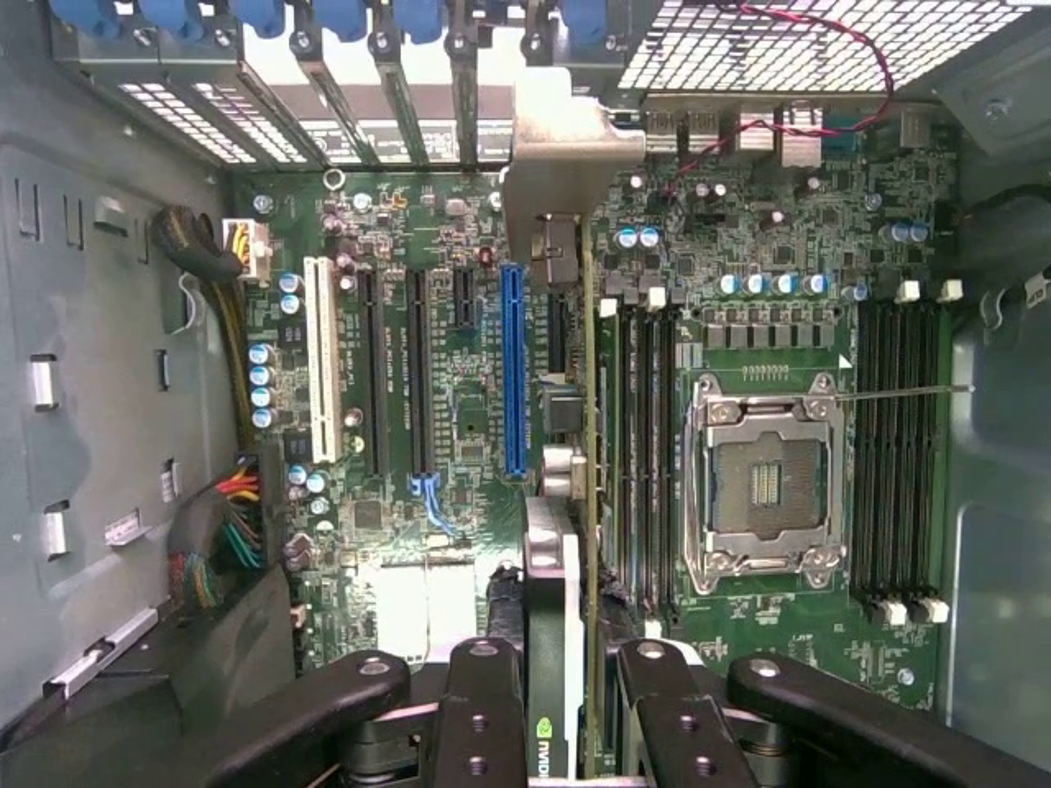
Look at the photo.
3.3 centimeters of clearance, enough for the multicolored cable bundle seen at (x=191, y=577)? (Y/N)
Y.

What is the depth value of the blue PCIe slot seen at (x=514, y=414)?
Approx. 28.7 centimeters.

